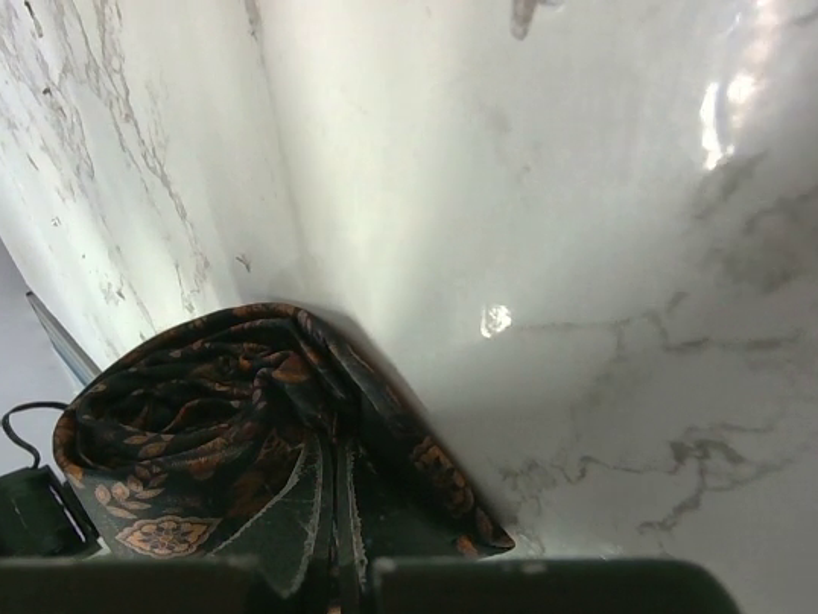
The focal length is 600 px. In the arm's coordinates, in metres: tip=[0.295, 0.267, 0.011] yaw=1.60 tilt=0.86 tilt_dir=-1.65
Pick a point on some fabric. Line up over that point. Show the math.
Fabric: at (183, 441)
Where the gripper would land: (358, 435)
Offset right in the picture ≈ -0.019 m
Offset up in the picture ≈ 0.012 m
Picture right, in the arm's axes = (cos(yaw), sin(yaw)) = (cos(1.60), sin(1.60)) = (-0.029, 1.000)
Picture up, in the arm's axes = (-sin(yaw), cos(yaw)) = (-1.000, -0.029)
Move = offset right · picture right + offset up · picture up = -0.019 · (-0.029, 1.000) + 0.012 · (-1.000, -0.029) = (-0.011, -0.019) m
New position = tip + move = (0.295, 0.267) + (-0.011, -0.019) = (0.284, 0.248) m
Distance to move = √((-0.011)² + (-0.019)²) = 0.022 m
Lined up already (within 0.02 m)? 0.022 ≥ 0.02, so no
